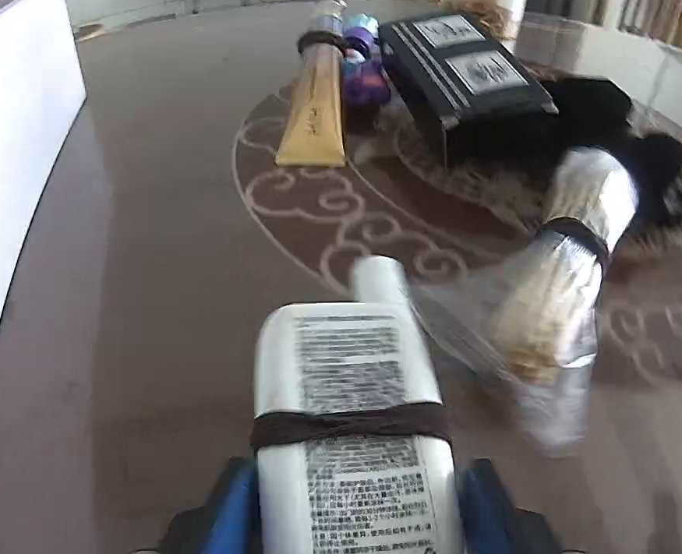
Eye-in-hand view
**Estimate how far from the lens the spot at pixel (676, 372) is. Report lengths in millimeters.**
The camera is 154 mm from the spot at pixel (676, 372).

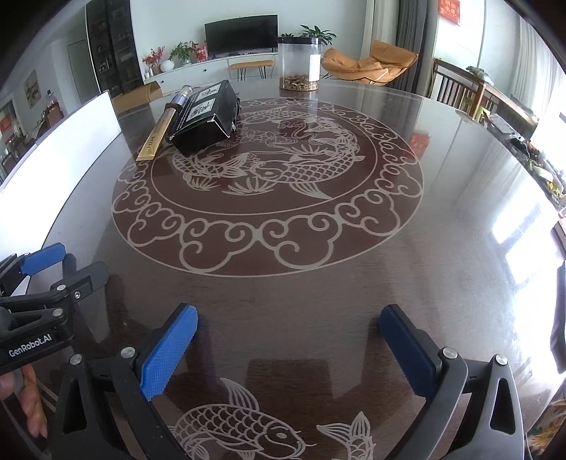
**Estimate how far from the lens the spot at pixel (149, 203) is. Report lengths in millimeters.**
The camera is 169 mm from the spot at pixel (149, 203).

